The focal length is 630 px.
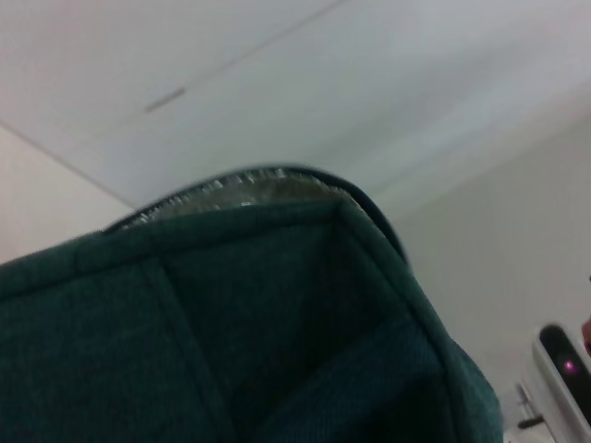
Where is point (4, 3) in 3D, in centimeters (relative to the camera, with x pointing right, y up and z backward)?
(-19.3, 14.5, -42.1)

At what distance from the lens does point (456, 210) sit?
1600 millimetres

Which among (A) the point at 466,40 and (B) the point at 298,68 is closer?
(B) the point at 298,68

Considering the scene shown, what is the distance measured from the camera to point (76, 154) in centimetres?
62.6

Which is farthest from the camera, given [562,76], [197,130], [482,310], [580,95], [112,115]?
[482,310]

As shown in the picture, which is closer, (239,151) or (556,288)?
(239,151)

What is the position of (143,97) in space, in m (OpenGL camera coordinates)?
(-0.142, 0.117, -0.590)

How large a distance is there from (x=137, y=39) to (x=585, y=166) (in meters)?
1.361

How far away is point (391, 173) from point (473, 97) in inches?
9.11

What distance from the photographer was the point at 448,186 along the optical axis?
153.8cm

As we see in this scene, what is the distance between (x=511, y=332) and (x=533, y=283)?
13.1cm

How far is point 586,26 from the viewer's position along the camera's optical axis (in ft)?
3.193

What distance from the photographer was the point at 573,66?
113.3 centimetres

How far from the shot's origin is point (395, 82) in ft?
2.712

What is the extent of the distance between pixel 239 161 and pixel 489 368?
3.246ft

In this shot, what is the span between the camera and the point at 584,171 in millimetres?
1575

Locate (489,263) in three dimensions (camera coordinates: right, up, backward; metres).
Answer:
(0.482, -0.104, -1.567)

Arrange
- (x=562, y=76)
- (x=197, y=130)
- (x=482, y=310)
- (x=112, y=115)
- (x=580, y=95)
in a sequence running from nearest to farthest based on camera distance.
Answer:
(x=112, y=115) < (x=197, y=130) < (x=562, y=76) < (x=580, y=95) < (x=482, y=310)

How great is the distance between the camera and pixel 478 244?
1.578 metres

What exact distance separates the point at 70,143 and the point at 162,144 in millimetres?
108

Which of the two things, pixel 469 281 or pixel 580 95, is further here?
pixel 469 281

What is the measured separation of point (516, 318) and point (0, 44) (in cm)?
136.6

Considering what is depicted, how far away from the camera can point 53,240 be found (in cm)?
52.9
